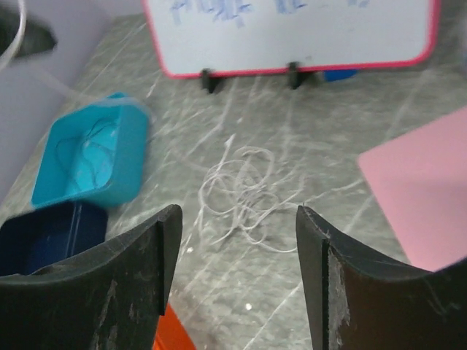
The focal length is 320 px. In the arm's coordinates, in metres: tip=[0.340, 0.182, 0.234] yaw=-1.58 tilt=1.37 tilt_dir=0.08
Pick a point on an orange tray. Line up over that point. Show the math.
Orange tray: at (173, 332)
Going straight down, the gripper lands at: (333, 282)
Error right in the picture ≈ -0.182 m
Error up in the picture ≈ -0.046 m
Picture right, in the arm's axes = (cos(yaw), sin(yaw)) = (cos(-1.58), sin(-1.58)) = (-0.009, -1.000)
Picture up, in the arm's axes = (-sin(yaw), cos(yaw)) = (1.000, -0.009)
Move = error right × picture right + error up × picture up = -0.182 × (-0.009, -1.000) + (-0.046) × (1.000, -0.009) = (-0.044, 0.182) m
Goal = tip + move = (0.340, 0.182) + (-0.044, 0.182) = (0.296, 0.364) m
Distance to move = √((-0.044)² + 0.182²) = 0.187 m
Lined up before moving (within 0.02 m)? 0.187 ≥ 0.02, so no
